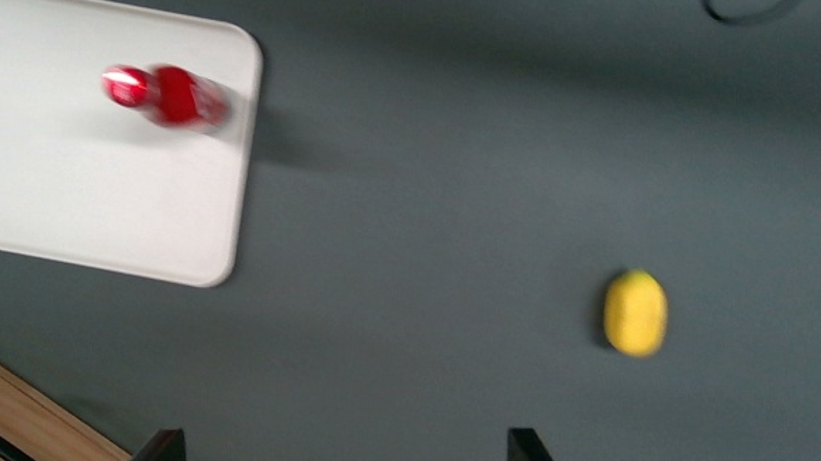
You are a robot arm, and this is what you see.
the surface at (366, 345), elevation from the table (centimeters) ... 0
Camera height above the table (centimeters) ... 56
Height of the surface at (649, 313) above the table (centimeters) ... 5
